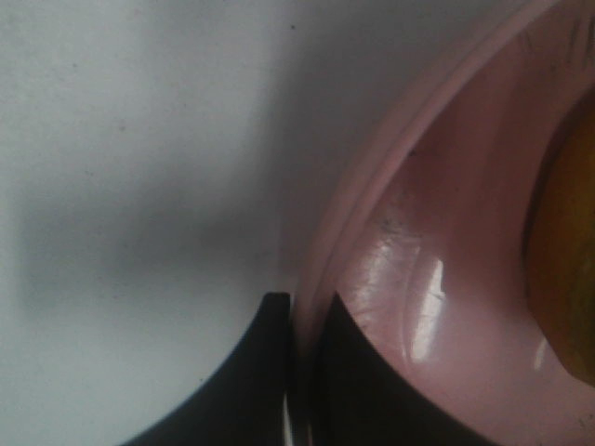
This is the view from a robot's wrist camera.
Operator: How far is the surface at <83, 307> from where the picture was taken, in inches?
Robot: approx. 4.3 in
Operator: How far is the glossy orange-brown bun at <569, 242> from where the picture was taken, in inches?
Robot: approx. 4.8 in
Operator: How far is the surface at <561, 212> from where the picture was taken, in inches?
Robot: approx. 4.9 in
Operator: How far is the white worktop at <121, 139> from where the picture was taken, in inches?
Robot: approx. 3.9 in
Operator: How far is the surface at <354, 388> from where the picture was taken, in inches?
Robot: approx. 2.9 in
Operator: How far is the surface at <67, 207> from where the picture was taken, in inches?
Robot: approx. 4.0 in
